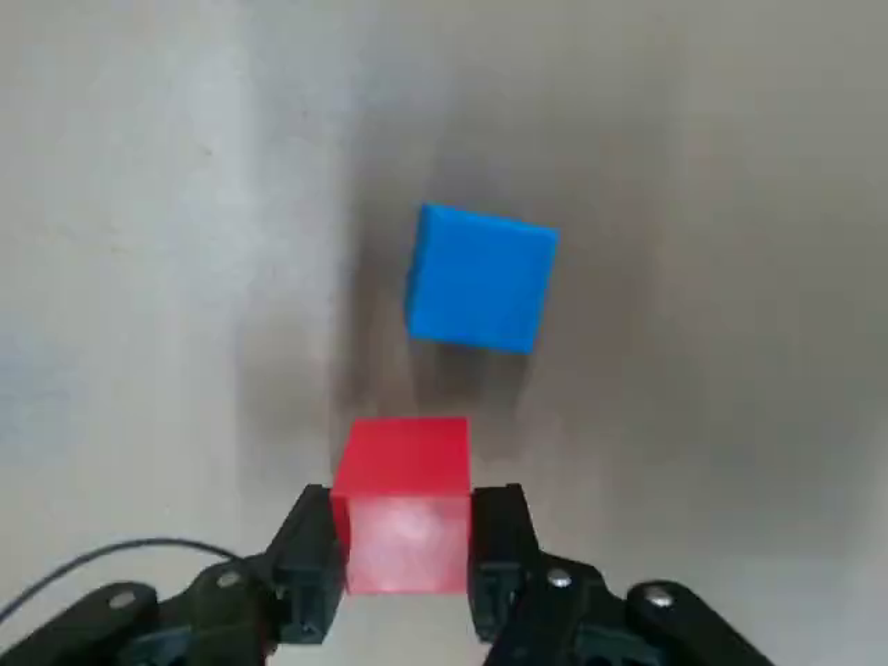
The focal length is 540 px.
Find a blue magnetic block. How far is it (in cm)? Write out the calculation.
Pixel: (477, 278)
Endpoints: (466, 346), (491, 215)
Span in the image = √((491 − 466)² + (346 − 215)²) = 133 px
Actual span ≈ 3.6 cm
Depth = focal length × actual span ÷ span in the image = 540 × 3.6 ÷ 133 = 14.6 cm
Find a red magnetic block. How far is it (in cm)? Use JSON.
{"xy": [404, 498], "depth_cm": 12.1}
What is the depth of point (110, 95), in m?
0.151
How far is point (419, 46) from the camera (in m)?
0.157
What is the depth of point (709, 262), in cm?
18.6
